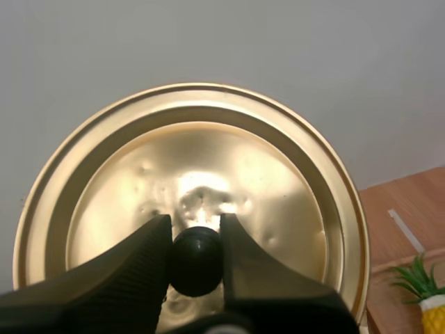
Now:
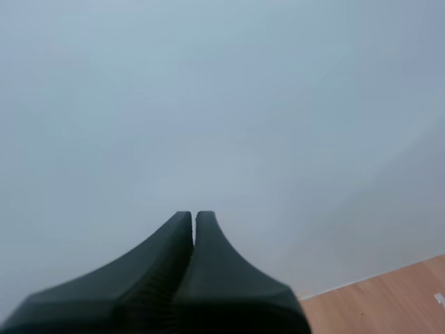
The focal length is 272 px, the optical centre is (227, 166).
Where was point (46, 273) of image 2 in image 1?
[3, 174]
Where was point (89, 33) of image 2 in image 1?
out of view
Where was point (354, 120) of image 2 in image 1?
[328, 10]
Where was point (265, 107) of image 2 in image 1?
out of view
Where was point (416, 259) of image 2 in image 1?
[376, 180]
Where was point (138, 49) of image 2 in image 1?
out of view
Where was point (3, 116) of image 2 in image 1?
out of view
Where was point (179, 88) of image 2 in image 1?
out of view
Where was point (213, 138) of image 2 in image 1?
[175, 18]
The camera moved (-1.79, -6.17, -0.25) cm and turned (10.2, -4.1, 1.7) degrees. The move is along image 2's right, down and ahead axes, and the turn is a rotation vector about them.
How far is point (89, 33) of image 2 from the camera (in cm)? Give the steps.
Same point in image 1: out of view, so can't triangulate
Estimated depth ≈ 19.9 cm
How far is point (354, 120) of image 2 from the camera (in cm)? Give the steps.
Same point in image 1: (328, 10)
Lens distortion: small
Corrected for the turn = (328, 10) rotated by (-10.2, 4.1, -1.7) degrees = (338, 63)
Shift in y = 63 − 120 = -57 px
Pixels from centre = 63 − 166 = -103 px
Depth = (focal length × move down − pixels from centre × move ahead) / shift = (272 × (-6.17) − (-103) × (-0.25)) / (-57) = (-1678.24 − 25.75) / (-57) = -1703.99 / (-57) = 29.9 cm
